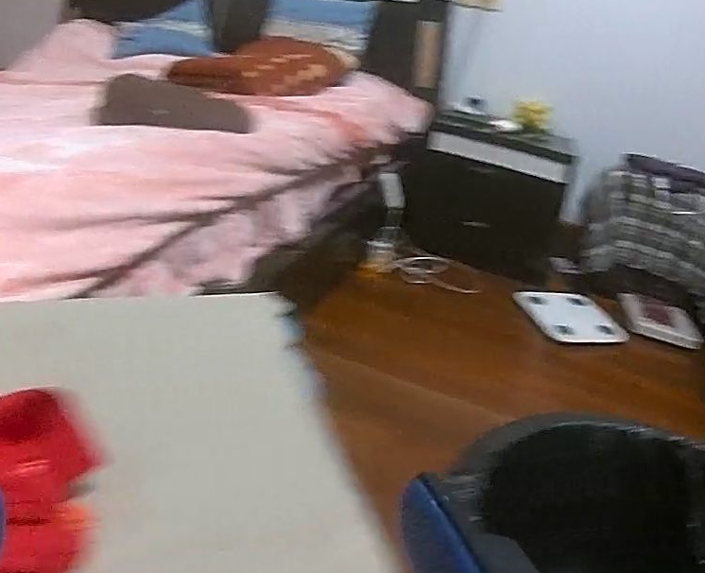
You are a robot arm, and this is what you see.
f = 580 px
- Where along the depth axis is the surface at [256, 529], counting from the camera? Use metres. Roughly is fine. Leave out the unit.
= 0.28
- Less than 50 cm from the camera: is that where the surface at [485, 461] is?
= yes
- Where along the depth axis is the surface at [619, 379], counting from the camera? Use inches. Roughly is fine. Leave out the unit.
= 58
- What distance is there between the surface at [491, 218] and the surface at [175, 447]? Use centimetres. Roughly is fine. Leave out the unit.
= 171
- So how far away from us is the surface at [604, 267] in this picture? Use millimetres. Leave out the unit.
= 1891
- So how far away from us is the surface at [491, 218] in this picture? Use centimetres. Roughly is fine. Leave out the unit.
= 190
